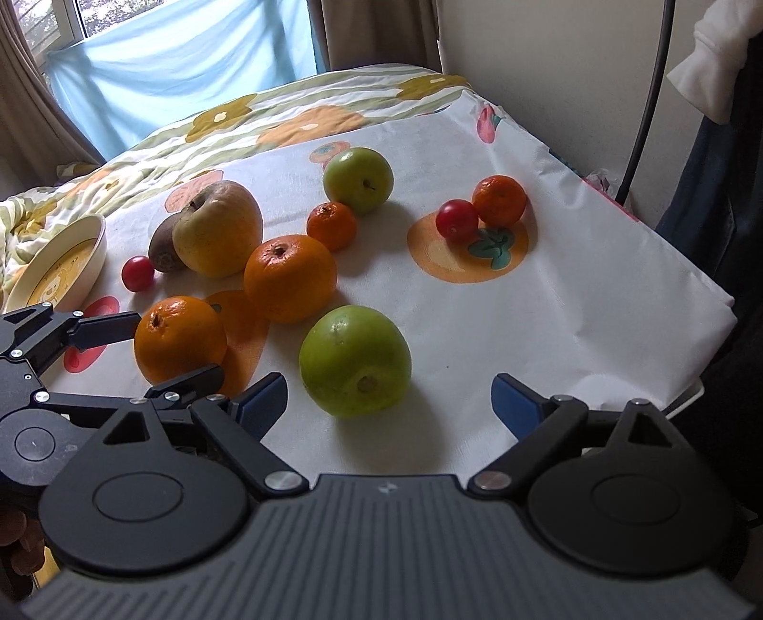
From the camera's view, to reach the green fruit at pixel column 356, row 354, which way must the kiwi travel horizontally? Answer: right
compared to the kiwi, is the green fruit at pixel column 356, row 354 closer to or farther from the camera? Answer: closer
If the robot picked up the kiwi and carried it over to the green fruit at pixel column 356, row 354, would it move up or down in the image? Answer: down
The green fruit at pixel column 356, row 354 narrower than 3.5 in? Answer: yes
